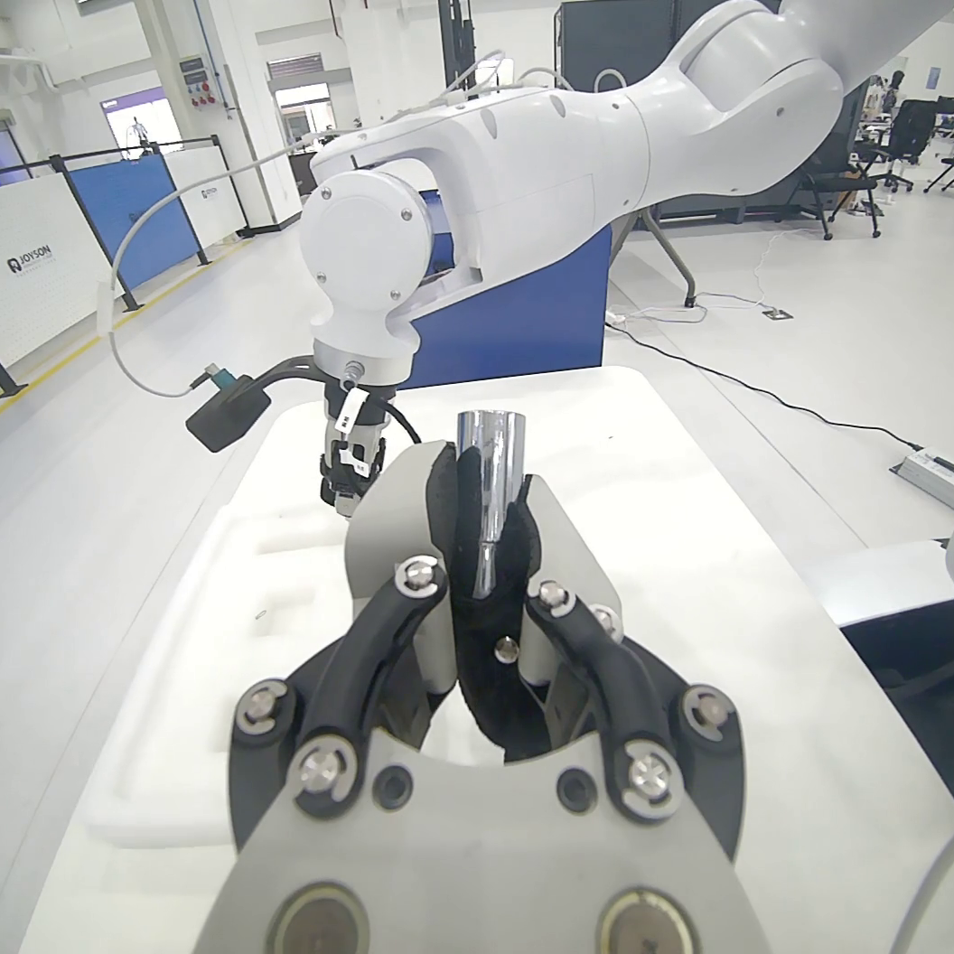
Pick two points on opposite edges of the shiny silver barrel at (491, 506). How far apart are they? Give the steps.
Actual span ≈ 5.3 cm
Edges: (491, 410), (491, 592)
Apparent span = 592 - 410 = 182 px
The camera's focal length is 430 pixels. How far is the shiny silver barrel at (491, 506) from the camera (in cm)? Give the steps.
Distance from the camera = focal length × actual span / apparent span = 430 × 5.3 / 182 = 12.5 cm
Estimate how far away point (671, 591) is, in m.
0.381
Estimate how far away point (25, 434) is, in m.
2.044
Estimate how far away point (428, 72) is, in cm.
539.2
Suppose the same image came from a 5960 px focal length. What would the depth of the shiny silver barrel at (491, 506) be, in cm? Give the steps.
Distance from the camera = focal length × actual span / apparent span = 5960 × 5.3 / 182 = 173.6 cm
